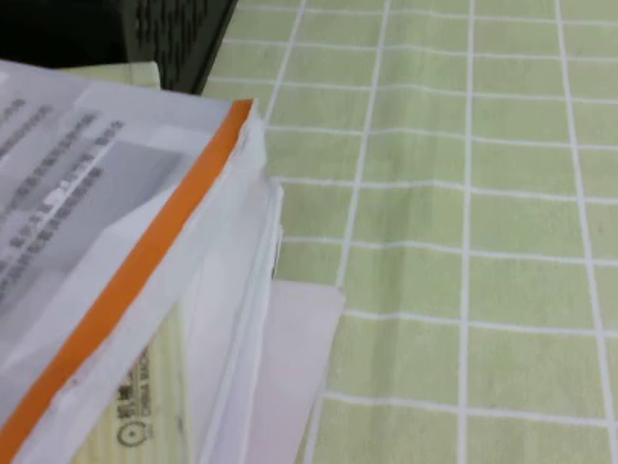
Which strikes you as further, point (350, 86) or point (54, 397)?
point (350, 86)

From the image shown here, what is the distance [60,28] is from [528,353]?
0.656 ft

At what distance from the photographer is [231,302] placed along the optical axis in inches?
11.55

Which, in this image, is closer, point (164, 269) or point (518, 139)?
point (164, 269)

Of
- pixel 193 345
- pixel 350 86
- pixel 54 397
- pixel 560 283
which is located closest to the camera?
pixel 54 397

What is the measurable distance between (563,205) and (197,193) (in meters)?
0.207

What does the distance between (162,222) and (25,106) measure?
0.061m

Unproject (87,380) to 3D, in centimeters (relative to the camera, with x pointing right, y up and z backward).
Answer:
(-4.3, -2.9, -18.1)

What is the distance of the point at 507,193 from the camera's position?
0.394 m

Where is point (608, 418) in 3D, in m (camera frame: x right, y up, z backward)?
(0.099, -0.062, -0.301)

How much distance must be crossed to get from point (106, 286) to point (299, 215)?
190mm

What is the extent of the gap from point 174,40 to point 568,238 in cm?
18.7

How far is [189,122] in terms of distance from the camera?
246 mm

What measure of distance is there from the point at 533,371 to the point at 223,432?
0.114m

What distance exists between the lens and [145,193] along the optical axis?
0.731 ft

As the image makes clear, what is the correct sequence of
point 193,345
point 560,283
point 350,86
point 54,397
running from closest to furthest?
point 54,397
point 193,345
point 560,283
point 350,86

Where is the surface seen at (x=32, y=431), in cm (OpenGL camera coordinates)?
(-5.1, -3.7, -17.3)

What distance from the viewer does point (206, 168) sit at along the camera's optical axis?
9.36 inches

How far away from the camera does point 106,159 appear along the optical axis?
233 millimetres

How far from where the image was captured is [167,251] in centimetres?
21.2

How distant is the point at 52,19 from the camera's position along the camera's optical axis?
0.326 meters

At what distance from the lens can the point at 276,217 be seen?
0.334 meters

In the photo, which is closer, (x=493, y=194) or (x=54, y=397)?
(x=54, y=397)
